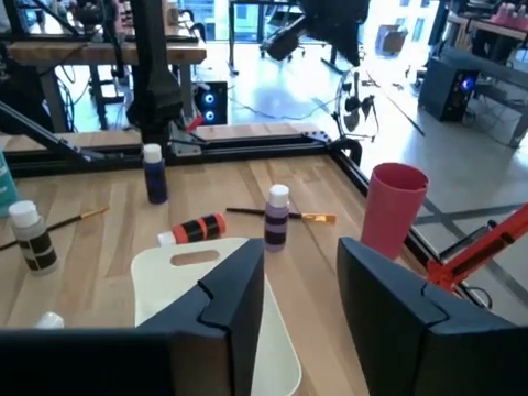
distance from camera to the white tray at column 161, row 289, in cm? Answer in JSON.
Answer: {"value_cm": 43.2}
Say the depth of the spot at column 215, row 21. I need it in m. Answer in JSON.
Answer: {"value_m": 4.670}
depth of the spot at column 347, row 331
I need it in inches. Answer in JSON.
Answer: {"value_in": 16.6}
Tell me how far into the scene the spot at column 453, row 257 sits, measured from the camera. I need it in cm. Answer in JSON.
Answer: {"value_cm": 37.6}
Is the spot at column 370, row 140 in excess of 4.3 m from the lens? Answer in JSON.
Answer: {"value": false}
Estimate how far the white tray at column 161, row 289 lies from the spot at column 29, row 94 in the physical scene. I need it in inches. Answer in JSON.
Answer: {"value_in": 62.6}
